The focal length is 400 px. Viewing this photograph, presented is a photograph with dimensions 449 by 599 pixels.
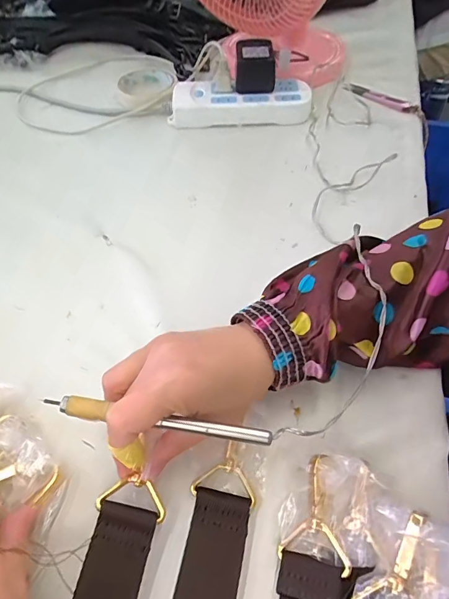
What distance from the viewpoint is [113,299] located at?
1.193ft

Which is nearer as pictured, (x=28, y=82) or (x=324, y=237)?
(x=324, y=237)

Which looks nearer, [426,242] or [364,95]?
[426,242]

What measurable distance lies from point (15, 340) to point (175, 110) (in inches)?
13.97

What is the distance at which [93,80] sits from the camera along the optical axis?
1.970 ft

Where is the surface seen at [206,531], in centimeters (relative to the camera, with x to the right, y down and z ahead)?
(-1.1, 14.3, 24.7)

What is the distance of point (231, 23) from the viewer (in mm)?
580

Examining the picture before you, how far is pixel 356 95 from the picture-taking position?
1.849 ft

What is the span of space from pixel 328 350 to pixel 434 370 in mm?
104

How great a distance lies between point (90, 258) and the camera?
0.396 metres

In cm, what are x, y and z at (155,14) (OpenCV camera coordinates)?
(-11.6, -47.9, 67.2)

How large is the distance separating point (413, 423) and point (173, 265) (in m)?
0.253

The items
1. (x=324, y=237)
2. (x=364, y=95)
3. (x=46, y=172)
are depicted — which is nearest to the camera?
(x=324, y=237)

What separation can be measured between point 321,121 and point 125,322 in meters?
0.375

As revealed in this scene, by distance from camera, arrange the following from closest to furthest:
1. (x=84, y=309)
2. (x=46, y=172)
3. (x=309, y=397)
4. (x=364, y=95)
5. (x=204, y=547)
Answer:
(x=204, y=547) < (x=309, y=397) < (x=84, y=309) < (x=46, y=172) < (x=364, y=95)

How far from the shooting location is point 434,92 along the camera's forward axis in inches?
47.60

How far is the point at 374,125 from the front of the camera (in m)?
0.519

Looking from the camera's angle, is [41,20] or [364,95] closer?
[364,95]

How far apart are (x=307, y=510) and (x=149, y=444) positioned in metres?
0.104

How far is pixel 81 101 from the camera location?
1.895 feet

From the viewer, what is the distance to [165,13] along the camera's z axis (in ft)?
2.202

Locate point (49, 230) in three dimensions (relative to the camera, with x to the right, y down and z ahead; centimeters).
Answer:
(-19.1, -7.5, 43.5)

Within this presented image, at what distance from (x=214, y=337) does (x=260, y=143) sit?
0.336 m
